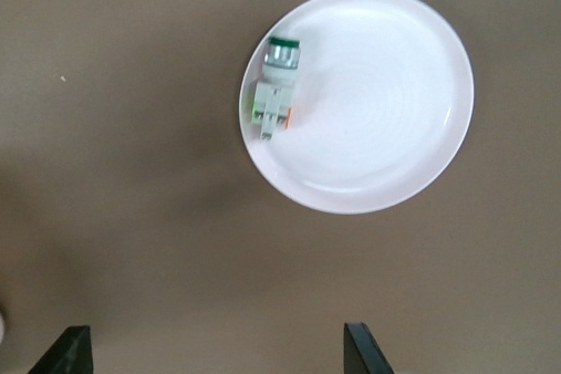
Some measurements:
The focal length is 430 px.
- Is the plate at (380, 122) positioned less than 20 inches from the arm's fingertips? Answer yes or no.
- yes
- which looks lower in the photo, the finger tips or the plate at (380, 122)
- the finger tips
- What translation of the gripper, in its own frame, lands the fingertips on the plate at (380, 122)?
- right: 5.0 inches, up: 3.2 inches and forward: 8.2 inches
